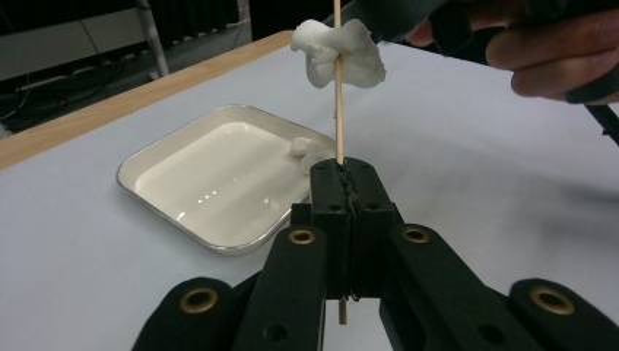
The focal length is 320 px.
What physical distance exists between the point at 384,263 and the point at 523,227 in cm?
22.6

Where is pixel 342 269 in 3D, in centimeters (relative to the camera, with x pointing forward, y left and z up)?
(8.0, -0.8, -2.4)

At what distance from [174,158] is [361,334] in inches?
8.84

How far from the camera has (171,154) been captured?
302mm

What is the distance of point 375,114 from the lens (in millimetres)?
368

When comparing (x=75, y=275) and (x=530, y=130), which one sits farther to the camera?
(x=530, y=130)

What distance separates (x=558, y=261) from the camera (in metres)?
0.225

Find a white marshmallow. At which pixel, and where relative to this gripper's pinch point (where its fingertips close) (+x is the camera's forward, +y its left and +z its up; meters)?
(339, 47), offset (0.034, -0.004, 0.067)

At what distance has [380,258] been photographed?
0.261 ft

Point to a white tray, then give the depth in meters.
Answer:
[183, 157], 0.302 meters

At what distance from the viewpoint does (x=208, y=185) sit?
0.904 feet

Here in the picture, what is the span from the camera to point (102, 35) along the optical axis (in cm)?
148.9

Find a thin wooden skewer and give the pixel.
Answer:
[337, 103]

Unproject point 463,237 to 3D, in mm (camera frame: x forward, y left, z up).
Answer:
(239, -117, -47)

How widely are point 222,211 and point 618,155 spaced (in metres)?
0.388

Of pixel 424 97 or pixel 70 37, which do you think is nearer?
pixel 424 97

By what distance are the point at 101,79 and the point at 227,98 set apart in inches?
74.08

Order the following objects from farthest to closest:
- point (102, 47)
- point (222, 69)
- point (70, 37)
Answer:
point (102, 47) → point (70, 37) → point (222, 69)

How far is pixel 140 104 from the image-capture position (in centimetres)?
42.1

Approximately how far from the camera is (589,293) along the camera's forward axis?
0.679 feet
